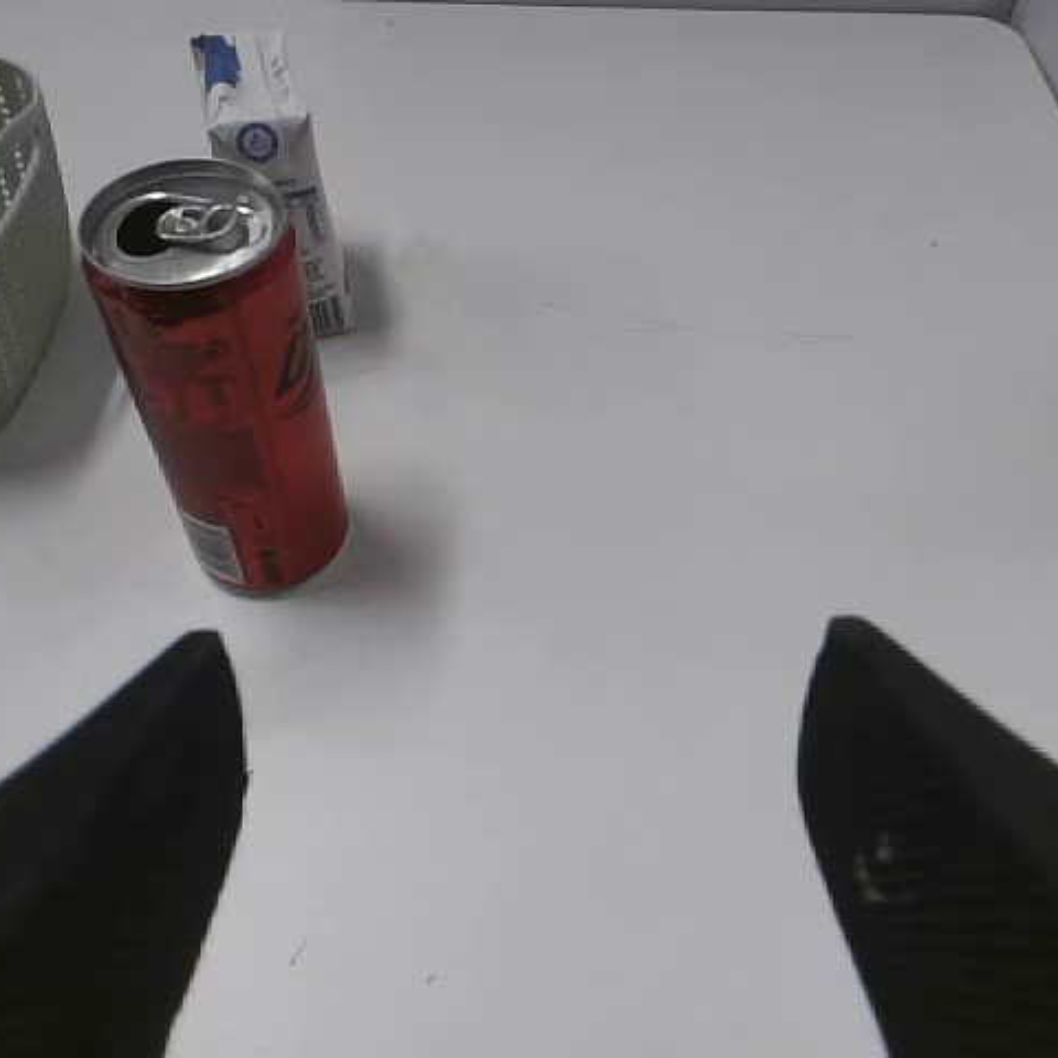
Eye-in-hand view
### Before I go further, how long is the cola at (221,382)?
14.2 centimetres

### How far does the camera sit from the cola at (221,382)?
28.8 centimetres

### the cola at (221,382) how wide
5.1 centimetres

